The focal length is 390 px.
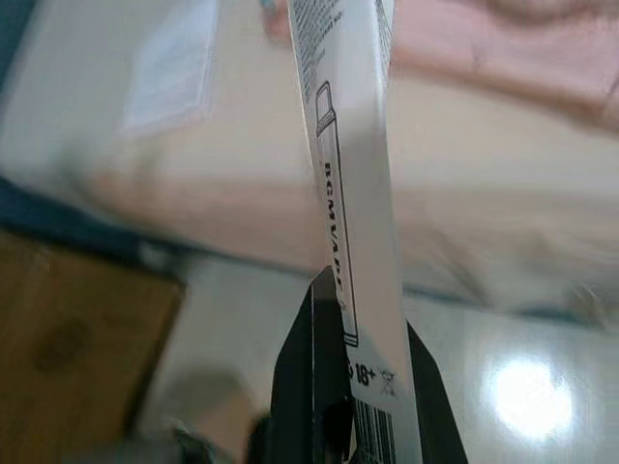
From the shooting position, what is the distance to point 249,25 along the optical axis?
42.4 centimetres

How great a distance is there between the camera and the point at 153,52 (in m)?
0.485

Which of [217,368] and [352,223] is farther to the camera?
[217,368]

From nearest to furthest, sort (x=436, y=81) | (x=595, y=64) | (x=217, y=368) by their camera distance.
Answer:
1. (x=595, y=64)
2. (x=436, y=81)
3. (x=217, y=368)

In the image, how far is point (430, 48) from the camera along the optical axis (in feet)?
0.947

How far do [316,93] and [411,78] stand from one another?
26.4 cm

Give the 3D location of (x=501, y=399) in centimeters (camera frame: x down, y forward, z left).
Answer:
(26.9, 60.4, -29.6)

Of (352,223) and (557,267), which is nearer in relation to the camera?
(352,223)

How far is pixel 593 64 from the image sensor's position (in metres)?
0.221

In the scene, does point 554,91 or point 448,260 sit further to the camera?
point 448,260

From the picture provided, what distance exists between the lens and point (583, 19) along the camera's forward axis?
0.750 ft

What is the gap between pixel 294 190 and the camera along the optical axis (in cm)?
32.7

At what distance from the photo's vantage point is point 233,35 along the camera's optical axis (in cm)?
42.8

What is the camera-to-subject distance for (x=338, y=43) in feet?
0.206

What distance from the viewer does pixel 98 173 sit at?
17.60 inches

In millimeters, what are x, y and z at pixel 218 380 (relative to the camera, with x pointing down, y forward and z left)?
(312, 791, 189)

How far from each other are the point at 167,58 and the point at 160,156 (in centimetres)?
14.3

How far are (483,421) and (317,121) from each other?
0.678 m

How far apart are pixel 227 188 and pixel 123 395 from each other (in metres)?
0.651

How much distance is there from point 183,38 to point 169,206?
211 millimetres

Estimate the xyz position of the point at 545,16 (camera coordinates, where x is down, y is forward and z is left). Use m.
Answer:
(-0.129, 0.239, -0.144)

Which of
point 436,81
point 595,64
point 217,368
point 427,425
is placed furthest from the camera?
point 217,368

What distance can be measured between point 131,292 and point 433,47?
698 mm
